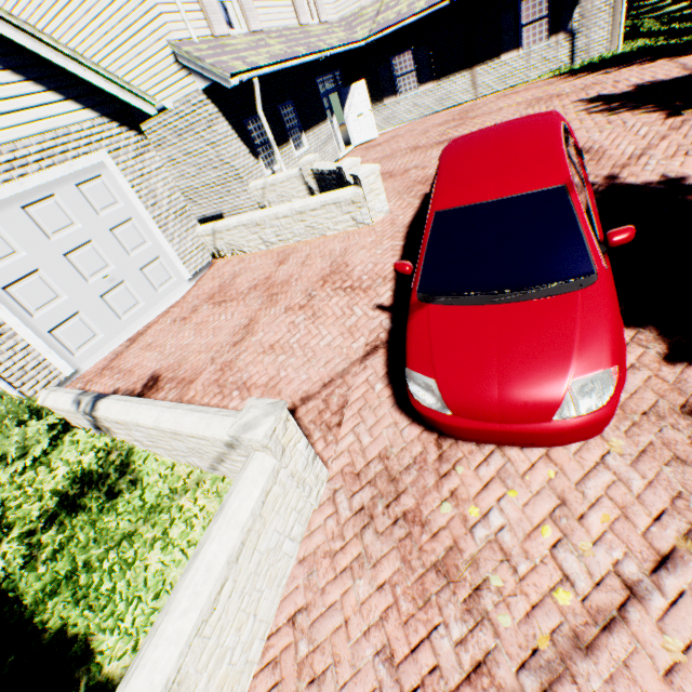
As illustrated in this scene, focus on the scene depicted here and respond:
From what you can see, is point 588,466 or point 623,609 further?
point 588,466

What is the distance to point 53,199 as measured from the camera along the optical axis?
20.8ft

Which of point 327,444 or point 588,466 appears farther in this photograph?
point 327,444

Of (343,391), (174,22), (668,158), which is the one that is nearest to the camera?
(343,391)

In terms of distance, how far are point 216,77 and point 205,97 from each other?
2.69ft

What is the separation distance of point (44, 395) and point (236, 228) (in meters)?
5.03

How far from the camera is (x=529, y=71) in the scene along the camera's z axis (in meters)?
13.7

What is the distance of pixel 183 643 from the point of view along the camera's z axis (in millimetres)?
2439

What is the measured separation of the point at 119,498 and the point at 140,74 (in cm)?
1068

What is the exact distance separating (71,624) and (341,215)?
23.6 ft

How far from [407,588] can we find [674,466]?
2.45m

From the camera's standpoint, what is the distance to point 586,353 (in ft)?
9.16

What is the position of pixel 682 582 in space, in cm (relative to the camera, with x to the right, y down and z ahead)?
(237, 166, 243)

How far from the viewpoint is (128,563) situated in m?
4.13

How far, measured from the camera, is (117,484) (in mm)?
5000

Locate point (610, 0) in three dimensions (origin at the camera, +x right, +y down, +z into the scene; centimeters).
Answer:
(900, -1176, 1178)

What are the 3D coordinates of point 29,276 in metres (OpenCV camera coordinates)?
(-5.52, -1.22, 6.04)

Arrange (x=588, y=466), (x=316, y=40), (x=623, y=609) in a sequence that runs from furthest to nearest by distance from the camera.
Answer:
1. (x=316, y=40)
2. (x=588, y=466)
3. (x=623, y=609)

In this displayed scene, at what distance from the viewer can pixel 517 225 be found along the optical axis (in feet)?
11.1

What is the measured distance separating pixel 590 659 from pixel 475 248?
132 inches

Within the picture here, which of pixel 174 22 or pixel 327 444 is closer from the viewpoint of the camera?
pixel 327 444

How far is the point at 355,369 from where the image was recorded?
4859mm

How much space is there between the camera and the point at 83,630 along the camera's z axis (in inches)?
152
